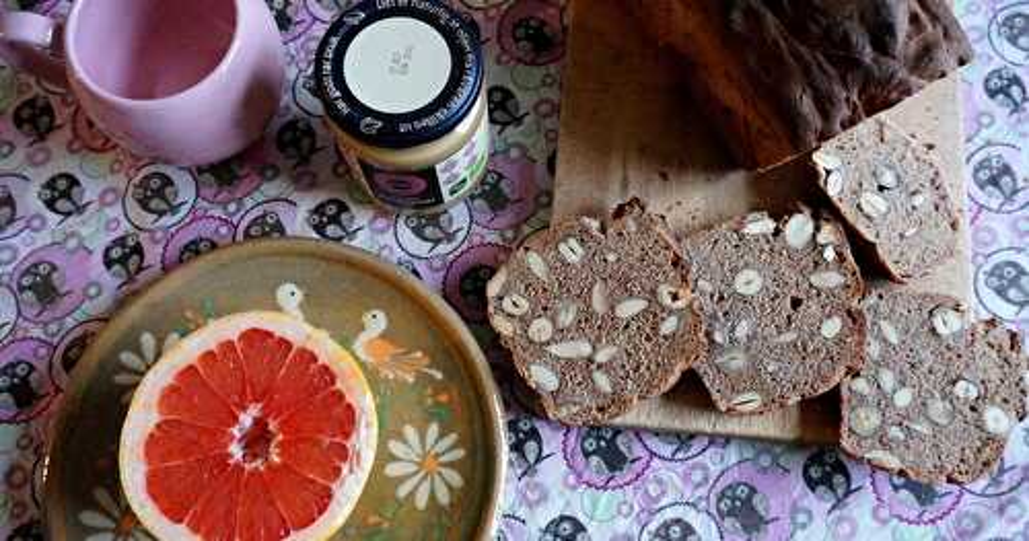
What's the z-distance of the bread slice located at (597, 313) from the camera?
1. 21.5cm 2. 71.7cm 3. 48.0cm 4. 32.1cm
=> 2.
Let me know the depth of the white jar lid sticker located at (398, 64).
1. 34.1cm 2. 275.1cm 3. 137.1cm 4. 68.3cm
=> 4.
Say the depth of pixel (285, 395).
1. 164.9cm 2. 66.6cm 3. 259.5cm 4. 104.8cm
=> 2.
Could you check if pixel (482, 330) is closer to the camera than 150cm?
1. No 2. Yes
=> 2.
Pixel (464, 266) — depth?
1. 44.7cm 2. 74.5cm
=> 2.
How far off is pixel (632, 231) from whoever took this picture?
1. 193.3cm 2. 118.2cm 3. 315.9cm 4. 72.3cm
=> 4.
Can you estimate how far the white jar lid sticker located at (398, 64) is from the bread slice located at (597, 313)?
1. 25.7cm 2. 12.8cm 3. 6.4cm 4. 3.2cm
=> 2.
